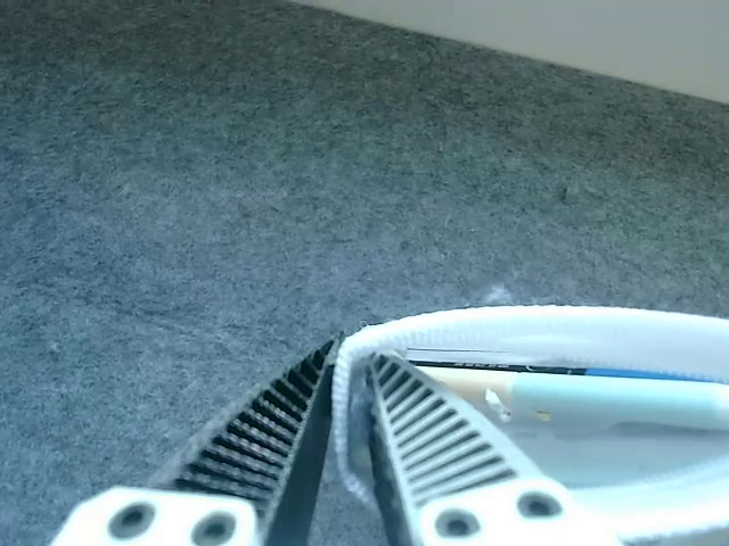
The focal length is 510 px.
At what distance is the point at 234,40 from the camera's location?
352 millimetres

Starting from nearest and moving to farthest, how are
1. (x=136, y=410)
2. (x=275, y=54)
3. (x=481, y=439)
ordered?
(x=481, y=439)
(x=136, y=410)
(x=275, y=54)

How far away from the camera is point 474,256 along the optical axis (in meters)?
0.312

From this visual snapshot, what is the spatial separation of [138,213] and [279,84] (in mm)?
125

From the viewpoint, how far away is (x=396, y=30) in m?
0.377

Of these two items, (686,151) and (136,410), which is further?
(686,151)

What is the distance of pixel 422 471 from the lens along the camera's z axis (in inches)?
3.55

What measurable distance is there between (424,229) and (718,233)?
7.69 inches

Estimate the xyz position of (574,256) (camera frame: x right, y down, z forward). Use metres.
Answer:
(0.131, -0.009, 0.321)

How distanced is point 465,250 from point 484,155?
0.072 m

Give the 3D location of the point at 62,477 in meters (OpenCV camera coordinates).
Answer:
(-0.141, 0.097, 0.242)

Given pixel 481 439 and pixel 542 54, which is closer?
pixel 481 439

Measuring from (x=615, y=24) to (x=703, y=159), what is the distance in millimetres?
129

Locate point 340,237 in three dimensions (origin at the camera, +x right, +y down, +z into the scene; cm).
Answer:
(-1.4, -2.0, 30.5)

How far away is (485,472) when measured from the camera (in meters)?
0.087

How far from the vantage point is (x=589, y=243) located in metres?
0.325

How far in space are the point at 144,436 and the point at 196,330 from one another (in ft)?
0.187

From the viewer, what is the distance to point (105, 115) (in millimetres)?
319

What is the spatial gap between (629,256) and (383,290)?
159 millimetres

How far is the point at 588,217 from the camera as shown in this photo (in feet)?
1.088

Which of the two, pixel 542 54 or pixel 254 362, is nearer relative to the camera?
pixel 254 362

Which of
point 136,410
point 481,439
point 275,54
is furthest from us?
point 275,54

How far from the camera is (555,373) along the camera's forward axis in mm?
137
